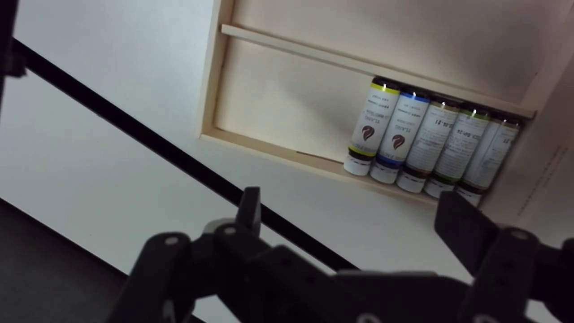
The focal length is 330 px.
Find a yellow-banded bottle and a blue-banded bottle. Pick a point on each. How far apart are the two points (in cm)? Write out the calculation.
Yellow-banded bottle: at (372, 121), depth ≈ 26.1 cm
Blue-banded bottle: at (400, 128), depth ≈ 26.1 cm
Difference in the image plane ≈ 2.2 cm
Depth difference = 26.1 - 26.1 = 0.0 cm
Total distance = sqrt(difference in the image plane^2 + depth difference^2) = sqrt(2.2^2 + 0.0^2) = 2.2 cm
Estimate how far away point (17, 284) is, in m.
0.342
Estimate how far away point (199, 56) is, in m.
0.284
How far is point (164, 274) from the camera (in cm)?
9.1
